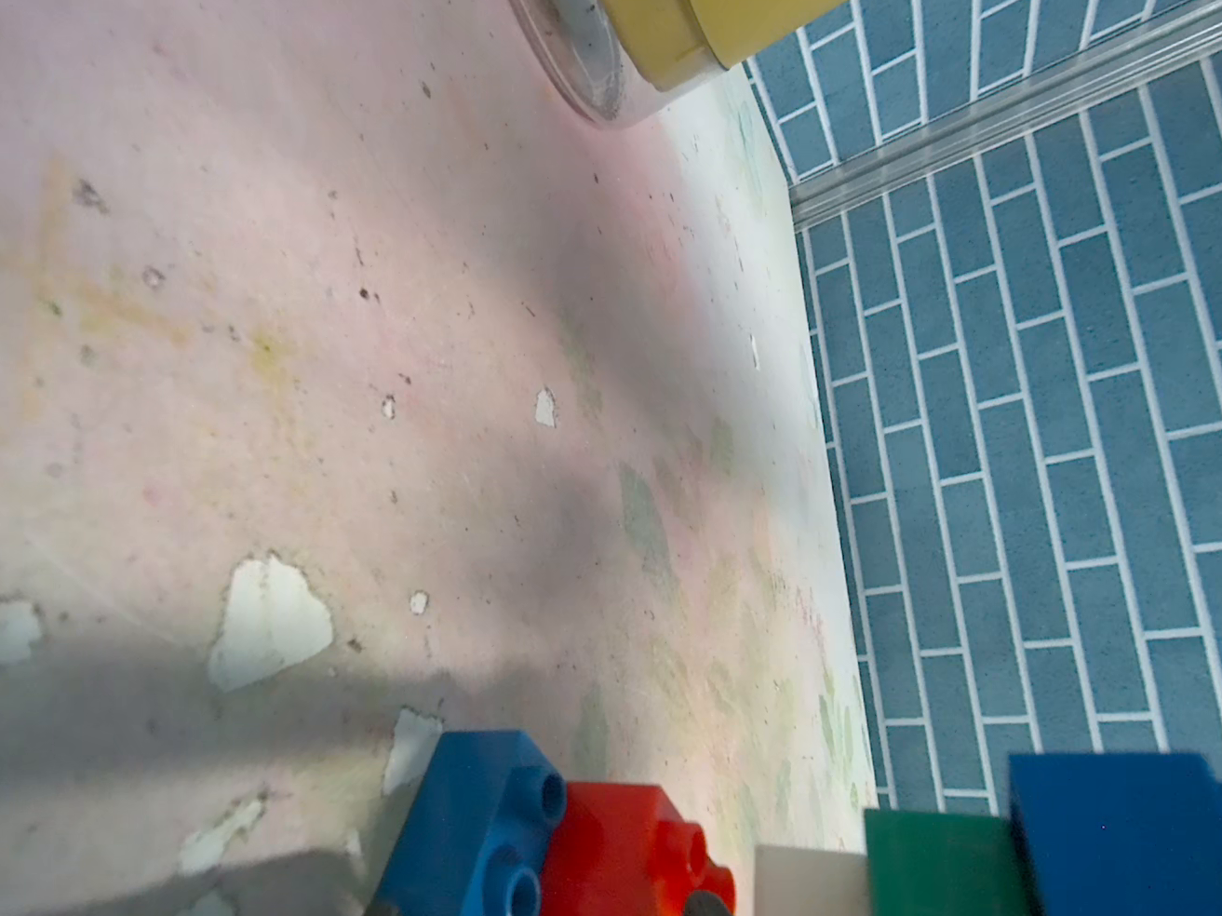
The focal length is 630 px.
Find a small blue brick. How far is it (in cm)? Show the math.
Pixel: (463, 868)
Endpoints: (412, 808), (543, 863)
Apparent size = sqrt((543 - 412)^2 + (863 - 808)^2) = 142 px
Physical size ≈ 2.3 cm
Distance = focal length * physical size / apparent size = 630 * 2.3 / 142 = 10.2 cm
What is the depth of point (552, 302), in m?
0.174
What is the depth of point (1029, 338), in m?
0.593
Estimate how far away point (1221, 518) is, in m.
0.516
